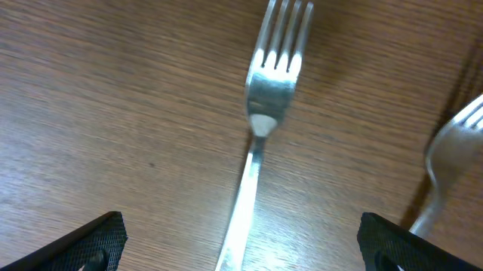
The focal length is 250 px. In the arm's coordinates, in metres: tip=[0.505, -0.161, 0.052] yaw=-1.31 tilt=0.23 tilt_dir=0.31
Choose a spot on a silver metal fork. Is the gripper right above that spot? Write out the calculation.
Silver metal fork: pixel (275, 65)
Going straight down, the gripper lands at: (240, 172)
Gap right in the picture: about 0.019 m
Gap up in the picture: about 0.064 m
Picture right, in the arm's axes = (cos(yaw), sin(yaw)) = (cos(-1.31), sin(-1.31)) = (0.258, -0.966)
Picture up, in the arm's axes = (-sin(yaw), cos(yaw)) = (0.966, 0.258)
Move = gap right * picture right + gap up * picture up = 0.019 * (0.258, -0.966) + 0.064 * (0.966, 0.258) = (0.067, -0.002) m
Goal = tip + move = (0.505, -0.161) + (0.067, -0.002) = (0.572, -0.163) m
Distance to move = sqrt(0.067^2 + (-0.002)^2) = 0.067 m
Lined up (within 0.02 m)? 0.067 >= 0.02, so no
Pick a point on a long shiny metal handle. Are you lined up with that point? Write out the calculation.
Long shiny metal handle: pixel (230, 260)
Going straight down, the gripper lands at: (240, 172)
Gap right in the picture: about -0.007 m
Gap up in the picture: about -0.063 m
Picture right, in the arm's axes = (cos(yaw), sin(yaw)) = (cos(-1.31), sin(-1.31)) = (0.258, -0.966)
Picture up, in the arm's axes = (-sin(yaw), cos(yaw)) = (0.966, 0.258)
Move = gap right * picture right + gap up * picture up = -0.007 * (0.258, -0.966) + (-0.063) * (0.966, 0.258) = (-0.063, -0.009) m
Goal = tip + move = (0.505, -0.161) + (-0.063, -0.009) = (0.442, -0.170) m
Distance to move = sqrt((-0.063)^2 + (-0.009)^2) = 0.064 m
Lined up (within 0.02 m)? 0.064 >= 0.02, so no
